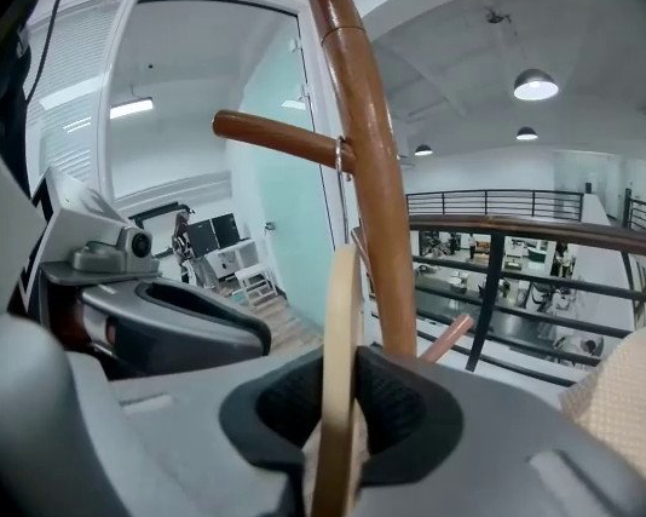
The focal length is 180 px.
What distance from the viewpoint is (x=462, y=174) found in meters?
4.70

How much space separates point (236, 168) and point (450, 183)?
6.39 metres

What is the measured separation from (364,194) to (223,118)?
3.91 inches

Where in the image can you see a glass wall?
(266, 239)

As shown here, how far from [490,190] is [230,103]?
7025mm

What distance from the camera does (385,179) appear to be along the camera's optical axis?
0.349 ft

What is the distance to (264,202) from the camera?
1681 millimetres

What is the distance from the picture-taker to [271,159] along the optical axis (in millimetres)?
1315

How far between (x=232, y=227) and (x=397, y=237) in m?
3.12

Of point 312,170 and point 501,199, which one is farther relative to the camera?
point 501,199

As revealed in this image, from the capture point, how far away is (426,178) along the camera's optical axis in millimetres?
5714

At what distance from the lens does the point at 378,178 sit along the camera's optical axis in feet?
0.35

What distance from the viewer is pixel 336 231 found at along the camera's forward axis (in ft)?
3.27

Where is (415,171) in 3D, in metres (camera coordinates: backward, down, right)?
(-5.929, -3.310, 3.426)

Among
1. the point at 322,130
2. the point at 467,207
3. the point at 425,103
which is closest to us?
the point at 322,130

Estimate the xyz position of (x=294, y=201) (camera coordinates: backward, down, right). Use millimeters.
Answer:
(-1222, -388, -199)

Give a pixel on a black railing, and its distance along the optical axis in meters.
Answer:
[491,282], 0.616 meters

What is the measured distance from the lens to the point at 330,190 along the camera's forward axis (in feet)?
3.06

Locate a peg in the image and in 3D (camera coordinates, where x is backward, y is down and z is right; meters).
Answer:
[275,137], at (-0.098, -0.072, -0.030)

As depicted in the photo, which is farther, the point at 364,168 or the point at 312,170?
the point at 312,170
